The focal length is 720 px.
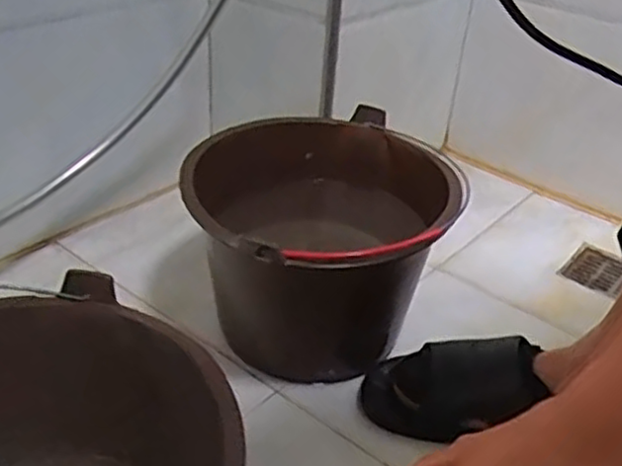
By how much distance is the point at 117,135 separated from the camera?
0.809 m

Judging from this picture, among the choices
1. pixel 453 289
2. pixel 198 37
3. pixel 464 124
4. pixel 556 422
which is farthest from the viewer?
pixel 464 124

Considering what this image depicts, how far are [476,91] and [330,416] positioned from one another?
0.628m

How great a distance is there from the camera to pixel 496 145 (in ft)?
3.561

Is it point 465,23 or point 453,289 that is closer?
point 453,289

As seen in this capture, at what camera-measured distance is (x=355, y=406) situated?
690 mm

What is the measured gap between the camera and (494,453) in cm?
39.9

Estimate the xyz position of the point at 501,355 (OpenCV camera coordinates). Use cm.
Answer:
(17.7, 11.4, 66.2)

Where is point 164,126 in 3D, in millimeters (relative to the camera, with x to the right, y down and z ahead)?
(-185, -134, 908)

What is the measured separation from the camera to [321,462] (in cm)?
63.6

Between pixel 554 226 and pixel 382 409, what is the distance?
47.5 centimetres

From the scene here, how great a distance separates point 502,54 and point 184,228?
1.805 feet

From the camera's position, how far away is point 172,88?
2.738 ft

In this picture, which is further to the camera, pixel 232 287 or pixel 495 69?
pixel 495 69

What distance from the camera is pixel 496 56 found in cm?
108.1

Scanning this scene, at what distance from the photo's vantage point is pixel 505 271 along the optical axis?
93.2 centimetres

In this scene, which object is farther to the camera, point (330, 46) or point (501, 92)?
point (501, 92)

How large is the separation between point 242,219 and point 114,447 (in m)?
0.332

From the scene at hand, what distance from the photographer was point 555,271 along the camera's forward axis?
3.046 feet

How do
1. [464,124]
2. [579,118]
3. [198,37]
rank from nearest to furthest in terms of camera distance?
[198,37], [579,118], [464,124]

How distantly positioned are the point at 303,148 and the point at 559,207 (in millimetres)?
449

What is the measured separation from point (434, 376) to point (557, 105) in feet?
1.800

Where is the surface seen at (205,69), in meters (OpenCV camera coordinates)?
(-0.132, -0.205, 0.898)
